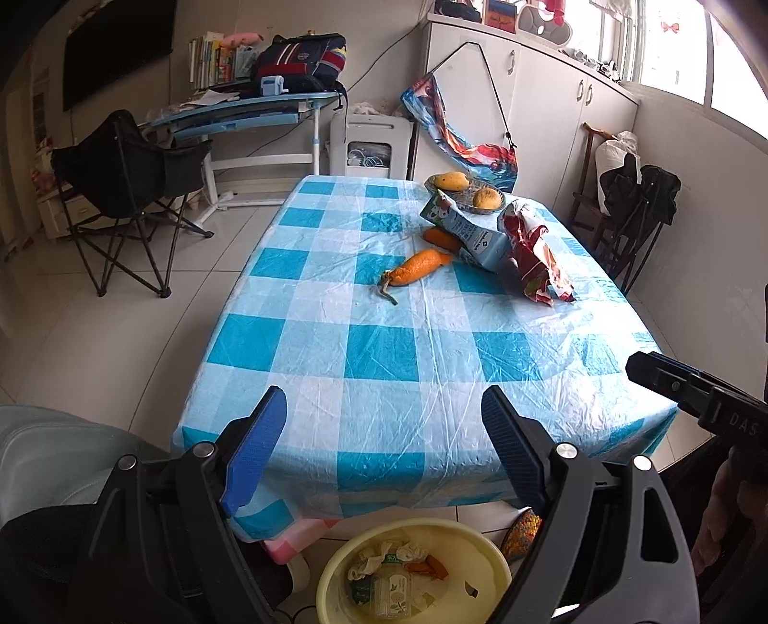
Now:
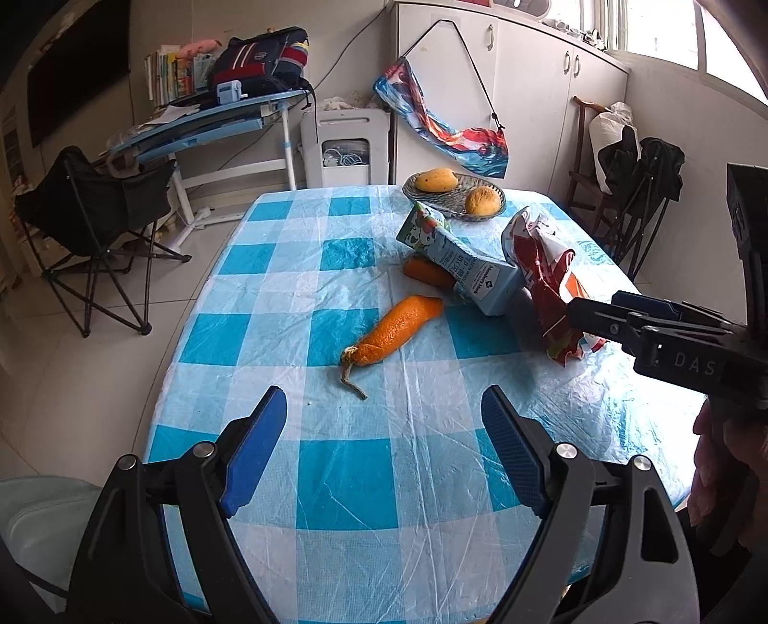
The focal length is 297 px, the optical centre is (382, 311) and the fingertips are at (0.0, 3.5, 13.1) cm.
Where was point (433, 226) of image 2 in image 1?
[448, 206]
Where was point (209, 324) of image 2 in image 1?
[274, 254]
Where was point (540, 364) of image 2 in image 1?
[520, 303]
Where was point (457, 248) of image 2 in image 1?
[464, 220]
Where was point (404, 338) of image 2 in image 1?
[424, 272]
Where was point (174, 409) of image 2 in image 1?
[246, 303]
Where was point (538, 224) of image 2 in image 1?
[522, 209]
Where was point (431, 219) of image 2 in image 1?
[447, 201]
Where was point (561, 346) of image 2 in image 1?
[534, 288]
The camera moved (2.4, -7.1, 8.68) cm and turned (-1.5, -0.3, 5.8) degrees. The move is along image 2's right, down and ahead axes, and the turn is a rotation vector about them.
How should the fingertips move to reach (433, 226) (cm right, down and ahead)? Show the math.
Match in image 1: (448, 206)
Lens distortion: too large to triangulate
Estimated depth ≈ 24.6 cm
Right of the camera ≈ 4.4 cm
Down from the camera ≈ -7.3 cm
From the fingertips = (right, down, depth) - fingertips = (4.4, -7.3, 24.6) - (0.0, 3.5, 13.1) = (4.4, -10.8, 11.5) cm
Would closing now pinch that exact spot? no
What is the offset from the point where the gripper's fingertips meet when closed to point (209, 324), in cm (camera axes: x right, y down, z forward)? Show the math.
Match in image 1: (274, 254)
Lens distortion: too large to triangulate
Estimated depth ≈ 22.5 cm
Right of the camera ≈ -15.0 cm
Down from the camera ≈ 1.1 cm
From the fingertips = (right, down, depth) - fingertips = (-15.0, 1.1, 22.5) - (0.0, 3.5, 13.1) = (-15.0, -2.4, 9.4) cm
Would closing now pinch that exact spot? no
